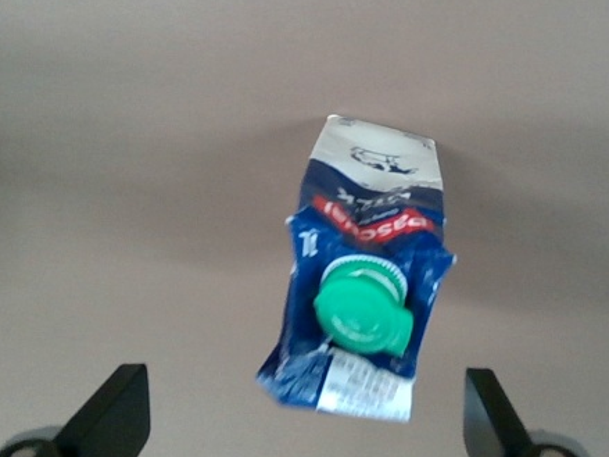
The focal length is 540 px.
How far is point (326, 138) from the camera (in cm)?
31.4
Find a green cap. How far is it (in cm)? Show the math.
Location: (361, 300)
Edges: (360, 353), (367, 256)
Apparent size = sqrt((367 - 360)^2 + (353 - 256)^2) = 97 px
True size: about 3.5 cm
Distance = focal length * true size / apparent size = 540 * 3.5 / 97 = 19.5 cm
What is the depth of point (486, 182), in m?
0.375
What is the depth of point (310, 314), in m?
0.200
